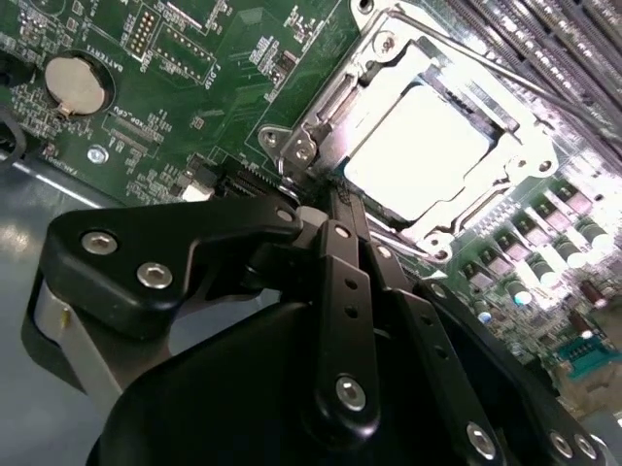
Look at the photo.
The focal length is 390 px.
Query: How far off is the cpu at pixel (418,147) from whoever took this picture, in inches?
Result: Looks like 5.6 in.
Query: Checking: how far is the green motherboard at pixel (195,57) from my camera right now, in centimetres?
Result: Somewhere near 13.3 cm.
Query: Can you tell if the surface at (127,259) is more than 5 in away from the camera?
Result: No.
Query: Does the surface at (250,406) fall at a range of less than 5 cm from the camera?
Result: No.
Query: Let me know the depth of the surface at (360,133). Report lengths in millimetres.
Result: 141 mm.
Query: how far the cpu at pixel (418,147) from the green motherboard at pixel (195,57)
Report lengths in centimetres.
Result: Looks like 8.5 cm.
